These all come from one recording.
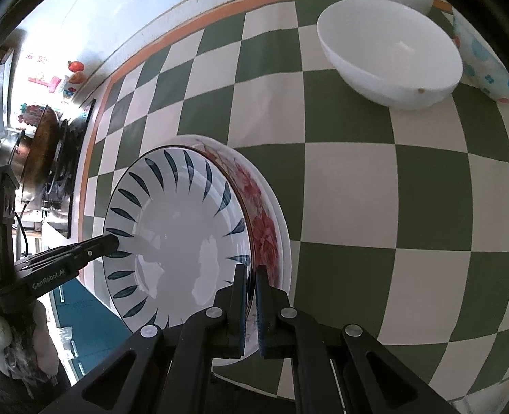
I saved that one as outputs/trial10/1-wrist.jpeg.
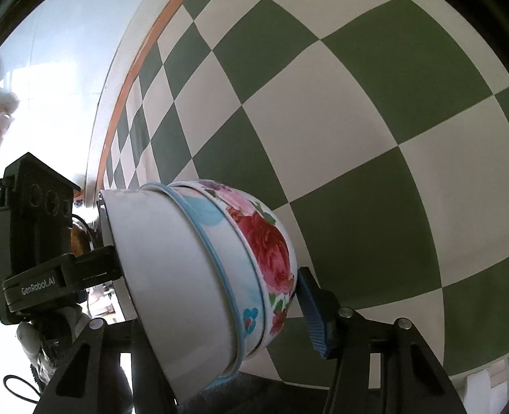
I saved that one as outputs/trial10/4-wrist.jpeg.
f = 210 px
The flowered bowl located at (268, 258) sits 85 millimeters from the camera.
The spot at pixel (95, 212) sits 736 millimeters from the camera.
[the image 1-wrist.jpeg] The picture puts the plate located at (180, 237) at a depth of 173 millimeters.
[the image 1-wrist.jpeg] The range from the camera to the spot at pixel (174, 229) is 176 millimeters.
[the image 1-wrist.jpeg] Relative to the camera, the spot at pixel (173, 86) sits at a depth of 248 millimeters.
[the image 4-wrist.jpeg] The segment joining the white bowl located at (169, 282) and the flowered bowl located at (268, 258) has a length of 42 millimeters.
